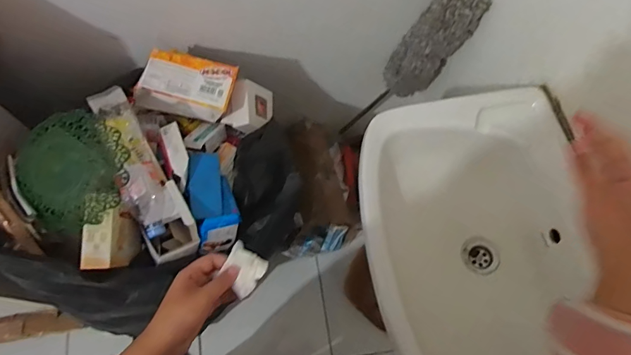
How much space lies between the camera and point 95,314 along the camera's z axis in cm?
83.5

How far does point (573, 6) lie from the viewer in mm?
629

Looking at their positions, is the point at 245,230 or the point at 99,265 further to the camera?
the point at 245,230

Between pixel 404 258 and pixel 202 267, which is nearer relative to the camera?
pixel 202 267

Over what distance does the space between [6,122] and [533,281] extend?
1160 millimetres

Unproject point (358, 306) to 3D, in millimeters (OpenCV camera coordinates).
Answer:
(137, 413, 1328)

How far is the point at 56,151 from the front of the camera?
0.744 metres

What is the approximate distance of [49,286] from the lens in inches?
29.58

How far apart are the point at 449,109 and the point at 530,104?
0.130 m

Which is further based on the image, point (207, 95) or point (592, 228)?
point (207, 95)

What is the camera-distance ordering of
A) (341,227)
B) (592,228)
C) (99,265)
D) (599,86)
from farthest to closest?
(341,227)
(99,265)
(599,86)
(592,228)

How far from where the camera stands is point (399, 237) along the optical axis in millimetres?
779

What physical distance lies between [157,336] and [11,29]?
31.50 inches

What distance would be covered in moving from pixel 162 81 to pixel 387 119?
18.16 inches

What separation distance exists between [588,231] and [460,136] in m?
0.369

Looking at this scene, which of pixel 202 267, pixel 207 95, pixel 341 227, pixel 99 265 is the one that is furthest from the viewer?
pixel 341 227

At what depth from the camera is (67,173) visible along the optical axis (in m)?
0.764

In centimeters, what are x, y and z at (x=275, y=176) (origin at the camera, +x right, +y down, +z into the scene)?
(-8.4, -0.2, 86.3)

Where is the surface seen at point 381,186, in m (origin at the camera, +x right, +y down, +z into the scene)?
(0.118, 0.015, 0.741)

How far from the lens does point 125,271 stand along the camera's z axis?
75.8 cm

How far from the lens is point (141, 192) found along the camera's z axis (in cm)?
75.3

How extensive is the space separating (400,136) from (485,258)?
10.78 inches

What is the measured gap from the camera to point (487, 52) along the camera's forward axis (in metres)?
0.902
